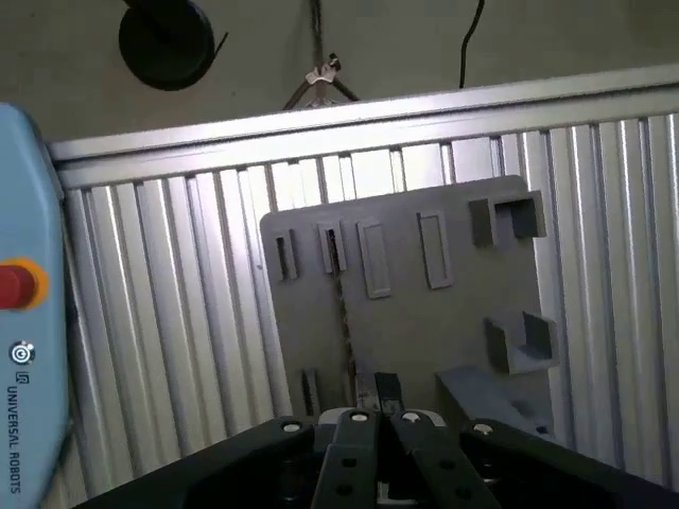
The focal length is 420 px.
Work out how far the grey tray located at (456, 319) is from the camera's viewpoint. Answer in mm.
326 millimeters
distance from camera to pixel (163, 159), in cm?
31.5 centimeters
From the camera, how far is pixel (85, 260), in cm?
31.8 centimeters
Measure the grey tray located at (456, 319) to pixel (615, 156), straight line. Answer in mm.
181 millimeters
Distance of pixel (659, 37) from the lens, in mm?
1112 millimeters
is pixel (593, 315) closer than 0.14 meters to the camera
nope
